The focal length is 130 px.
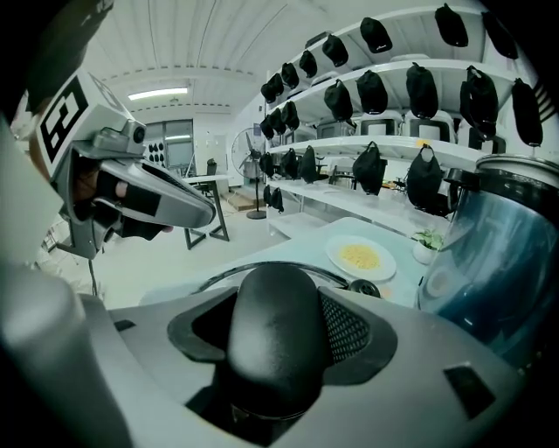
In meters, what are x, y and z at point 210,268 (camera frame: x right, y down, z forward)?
(-0.625, 0.408, 1.089)

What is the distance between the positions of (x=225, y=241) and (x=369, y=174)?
153.0 centimetres

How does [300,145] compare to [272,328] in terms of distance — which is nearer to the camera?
[272,328]

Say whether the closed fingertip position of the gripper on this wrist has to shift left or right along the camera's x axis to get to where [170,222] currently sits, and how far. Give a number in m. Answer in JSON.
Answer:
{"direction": "left", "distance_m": 0.082}

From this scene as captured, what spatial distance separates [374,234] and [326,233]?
15.1 cm

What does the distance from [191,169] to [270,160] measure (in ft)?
11.69

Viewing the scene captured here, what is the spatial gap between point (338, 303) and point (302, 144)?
109.1 centimetres

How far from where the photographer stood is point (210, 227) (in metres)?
1.83

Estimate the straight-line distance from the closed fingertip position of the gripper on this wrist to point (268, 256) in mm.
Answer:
153

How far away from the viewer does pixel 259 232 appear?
1.77 metres

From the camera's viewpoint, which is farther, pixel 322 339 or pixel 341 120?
pixel 341 120

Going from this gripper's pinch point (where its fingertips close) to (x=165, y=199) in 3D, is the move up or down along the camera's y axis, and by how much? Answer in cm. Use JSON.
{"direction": "up", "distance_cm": 7.1}

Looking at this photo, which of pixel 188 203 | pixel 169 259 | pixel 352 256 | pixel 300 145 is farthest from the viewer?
pixel 169 259

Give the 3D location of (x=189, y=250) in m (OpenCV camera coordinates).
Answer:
(-0.997, 0.303, 1.288)

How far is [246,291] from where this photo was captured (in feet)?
0.32

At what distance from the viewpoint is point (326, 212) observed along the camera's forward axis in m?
1.75

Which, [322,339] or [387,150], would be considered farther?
[387,150]

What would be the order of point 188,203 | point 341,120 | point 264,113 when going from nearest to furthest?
point 188,203 < point 341,120 < point 264,113

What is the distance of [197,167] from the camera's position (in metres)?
3.26

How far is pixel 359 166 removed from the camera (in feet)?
1.84

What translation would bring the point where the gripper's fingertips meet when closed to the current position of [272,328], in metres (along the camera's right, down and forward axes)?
(0.003, 0.014, -0.036)

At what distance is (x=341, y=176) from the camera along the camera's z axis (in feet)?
9.86

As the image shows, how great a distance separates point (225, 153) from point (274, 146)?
291.5 centimetres

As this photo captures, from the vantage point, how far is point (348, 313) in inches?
2.61

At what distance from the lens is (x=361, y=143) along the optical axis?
1.905 ft

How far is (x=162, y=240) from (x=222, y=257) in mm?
1019

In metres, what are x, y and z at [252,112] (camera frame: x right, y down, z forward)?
(-0.870, -3.751, 3.632)
